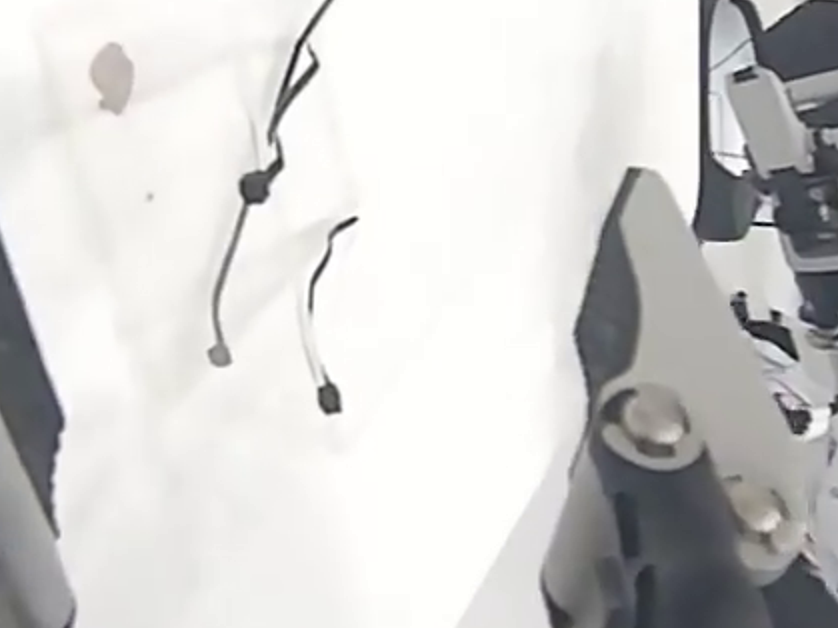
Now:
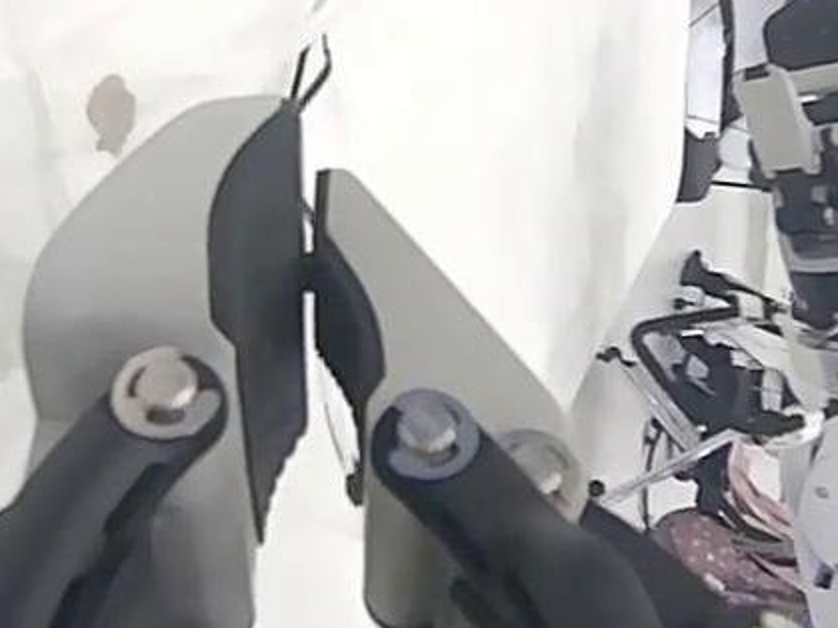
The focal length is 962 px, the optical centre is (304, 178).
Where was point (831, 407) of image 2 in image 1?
[837, 402]
